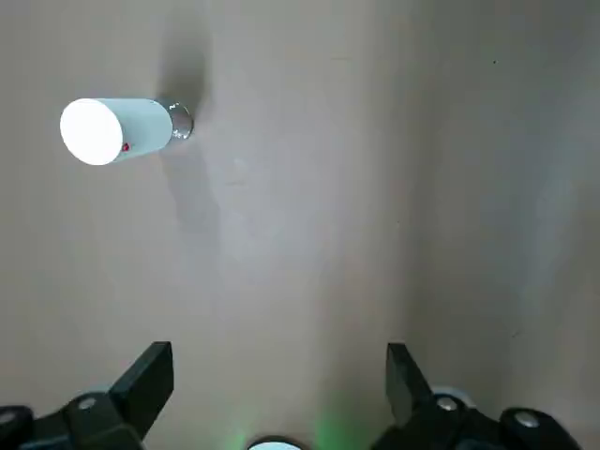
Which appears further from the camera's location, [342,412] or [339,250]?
[342,412]

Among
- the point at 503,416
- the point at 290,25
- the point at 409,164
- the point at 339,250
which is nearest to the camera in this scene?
the point at 503,416

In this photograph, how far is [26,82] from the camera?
0.496 m

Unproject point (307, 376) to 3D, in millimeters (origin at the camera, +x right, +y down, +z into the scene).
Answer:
(11, 250, 619)

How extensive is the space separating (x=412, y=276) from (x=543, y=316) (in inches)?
8.30

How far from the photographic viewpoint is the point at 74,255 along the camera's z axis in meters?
0.578

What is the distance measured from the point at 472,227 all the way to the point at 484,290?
10.3 centimetres

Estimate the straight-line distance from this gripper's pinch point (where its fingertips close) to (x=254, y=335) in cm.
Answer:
46.6

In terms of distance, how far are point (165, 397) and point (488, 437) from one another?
0.108m

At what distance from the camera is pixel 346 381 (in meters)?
0.616

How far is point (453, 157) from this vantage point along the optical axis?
1.588ft

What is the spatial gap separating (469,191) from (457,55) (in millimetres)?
175

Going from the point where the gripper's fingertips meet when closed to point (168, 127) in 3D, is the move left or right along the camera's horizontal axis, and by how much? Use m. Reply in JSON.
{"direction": "left", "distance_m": 0.148}

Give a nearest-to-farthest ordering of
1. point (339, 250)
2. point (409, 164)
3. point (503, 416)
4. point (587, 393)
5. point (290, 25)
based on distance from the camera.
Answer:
point (503, 416) → point (290, 25) → point (409, 164) → point (339, 250) → point (587, 393)

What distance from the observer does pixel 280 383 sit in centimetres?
62.9

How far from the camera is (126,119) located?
34.0 cm

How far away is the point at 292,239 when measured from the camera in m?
0.540

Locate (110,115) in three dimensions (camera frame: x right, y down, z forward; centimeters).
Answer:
(-17.3, -10.3, 32.5)

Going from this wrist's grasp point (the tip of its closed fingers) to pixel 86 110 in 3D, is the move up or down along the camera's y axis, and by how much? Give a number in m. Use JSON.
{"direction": "up", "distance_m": 0.158}

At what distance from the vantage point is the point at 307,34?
0.450m

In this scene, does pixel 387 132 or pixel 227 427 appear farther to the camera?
pixel 227 427

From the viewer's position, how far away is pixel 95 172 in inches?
20.86

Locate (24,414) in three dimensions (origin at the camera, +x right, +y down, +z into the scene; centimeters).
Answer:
(-7.8, 5.2, 10.2)

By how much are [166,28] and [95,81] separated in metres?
0.124

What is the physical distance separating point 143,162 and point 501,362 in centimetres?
63.2

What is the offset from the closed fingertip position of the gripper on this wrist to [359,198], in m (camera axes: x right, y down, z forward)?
(0.089, -0.095, 0.356)

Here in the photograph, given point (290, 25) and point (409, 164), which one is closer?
point (290, 25)
